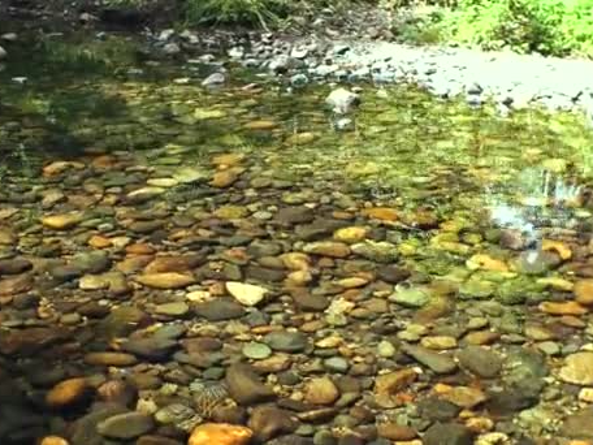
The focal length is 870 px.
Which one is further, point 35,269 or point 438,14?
point 438,14

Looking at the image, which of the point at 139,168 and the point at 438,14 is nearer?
the point at 139,168

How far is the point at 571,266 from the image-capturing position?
421cm

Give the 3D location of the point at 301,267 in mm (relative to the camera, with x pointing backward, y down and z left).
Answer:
(-4100, 211, -21)

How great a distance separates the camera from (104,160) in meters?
5.55

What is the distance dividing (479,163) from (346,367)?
2.89 meters

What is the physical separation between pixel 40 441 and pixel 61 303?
3.37 ft

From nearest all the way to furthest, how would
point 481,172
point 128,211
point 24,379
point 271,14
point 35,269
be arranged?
1. point 24,379
2. point 35,269
3. point 128,211
4. point 481,172
5. point 271,14

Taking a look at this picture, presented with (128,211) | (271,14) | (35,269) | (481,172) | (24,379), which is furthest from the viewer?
(271,14)

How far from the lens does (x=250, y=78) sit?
26.8ft

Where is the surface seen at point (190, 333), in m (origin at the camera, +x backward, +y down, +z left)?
(-3.45, 0.44, 0.42)

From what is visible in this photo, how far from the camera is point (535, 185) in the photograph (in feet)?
17.7

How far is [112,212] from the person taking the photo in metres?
4.70

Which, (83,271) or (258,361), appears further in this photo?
(83,271)

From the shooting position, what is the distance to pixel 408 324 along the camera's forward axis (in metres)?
3.59

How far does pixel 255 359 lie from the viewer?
327cm

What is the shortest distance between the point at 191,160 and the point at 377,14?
20.0ft

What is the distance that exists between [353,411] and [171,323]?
0.94 metres

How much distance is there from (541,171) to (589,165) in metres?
0.39

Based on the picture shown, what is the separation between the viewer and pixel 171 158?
564 centimetres

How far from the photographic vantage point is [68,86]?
25.2 feet

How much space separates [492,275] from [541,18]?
5.69m

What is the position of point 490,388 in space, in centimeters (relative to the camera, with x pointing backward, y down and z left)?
(-313, 59, -69)
